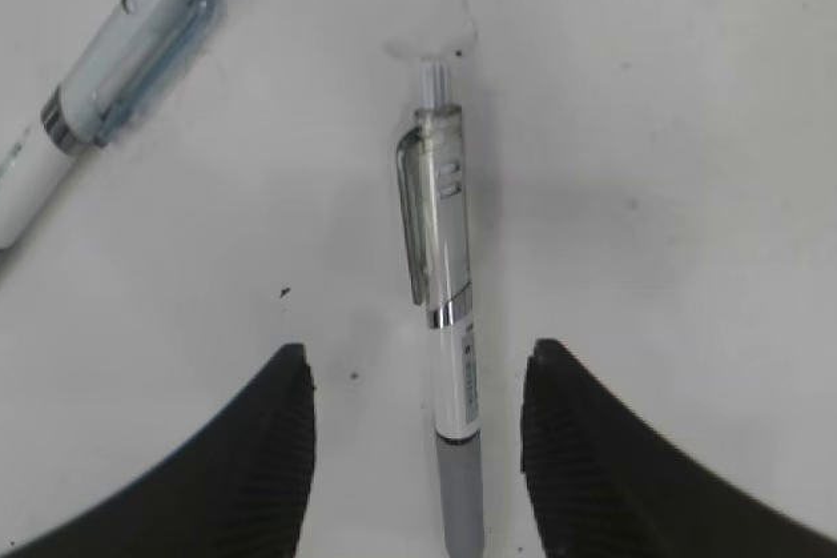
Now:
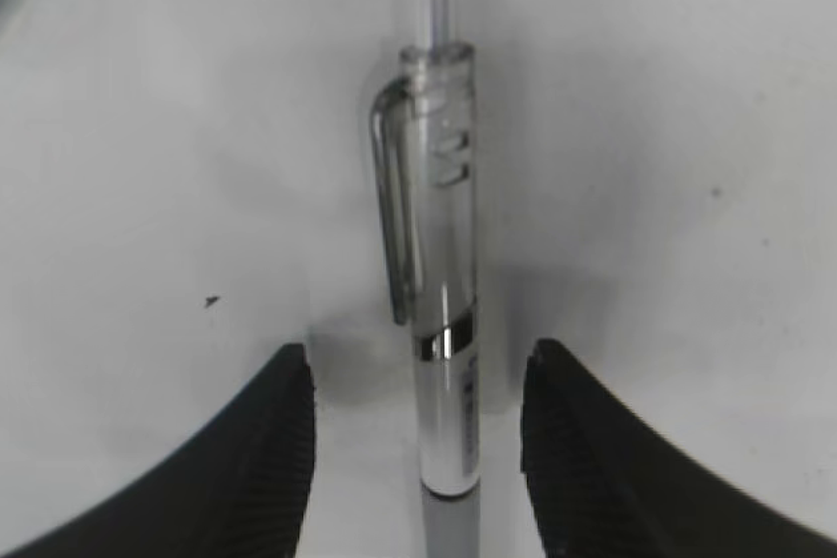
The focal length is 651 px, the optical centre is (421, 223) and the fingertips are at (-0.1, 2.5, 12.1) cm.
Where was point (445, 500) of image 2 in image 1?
[452, 443]
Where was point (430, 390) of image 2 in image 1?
[439, 353]
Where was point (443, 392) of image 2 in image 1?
[449, 352]
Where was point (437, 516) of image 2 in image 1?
[446, 458]
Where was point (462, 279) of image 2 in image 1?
[459, 265]
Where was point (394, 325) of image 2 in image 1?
[414, 306]
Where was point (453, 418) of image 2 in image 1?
[456, 373]
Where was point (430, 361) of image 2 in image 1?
[439, 328]
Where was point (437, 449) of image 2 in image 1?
[444, 401]
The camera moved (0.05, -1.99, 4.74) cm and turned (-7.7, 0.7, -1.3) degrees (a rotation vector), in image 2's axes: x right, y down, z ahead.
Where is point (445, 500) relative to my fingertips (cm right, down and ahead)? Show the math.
In image 1: (452, 443)
Lens distortion: small
With the camera's turn undone = (452, 443) rotated by (7.7, -0.7, 1.3) degrees = (439, 350)
Shift in y = 350 - 500 = -150 px
Pixels from centre = 350 - 223 = 127 px
Depth = (focal length × move down - pixels from centre × move ahead) / shift = (651 × (-1.99) - 127 × 4.74) / (-150) = (-1295.49 - 601.98) / (-150) = -1897.47 / (-150) = 12.6 cm
Right of the camera = (x - centre x) × depth / focal length = (445 - 421) × 12.6 / 651 = 0.5 cm
Down from the camera = (y - centre y) × depth / focal length = (500 - 223) × 12.6 / 651 = 5.4 cm
From the fingertips = (right, down, depth) - fingertips = (0.5, 5.4, 12.6) - (-0.1, 2.5, 12.1) = (0.6, 2.9, 0.5) cm
Between the fingers? no
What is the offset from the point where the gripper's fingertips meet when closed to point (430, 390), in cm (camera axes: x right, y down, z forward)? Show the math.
In image 1: (439, 353)
Lens distortion: small
With the camera's turn undone = (439, 353) rotated by (7.7, -0.7, 1.3) degrees = (429, 264)
Shift in y = 264 - 390 = -126 px
Pixels from centre = 264 - 223 = 41 px
Depth = (focal length × move down - pixels from centre × move ahead) / shift = (651 × (-1.99) - 41 × 4.74) / (-126) = (-1295.49 - 194.34) / (-126) = -1489.83 / (-126) = 11.8 cm
Right of the camera = (x - centre x) × depth / focal length = (430 - 421) × 11.8 / 651 = 0.2 cm
Down from the camera = (y - centre y) × depth / focal length = (390 - 223) × 11.8 / 651 = 3.0 cm
From the fingertips = (right, down, depth) - fingertips = (0.2, 3.0, 11.8) - (-0.1, 2.5, 12.1) = (0.3, 0.5, -0.3) cm
Between the fingers? yes
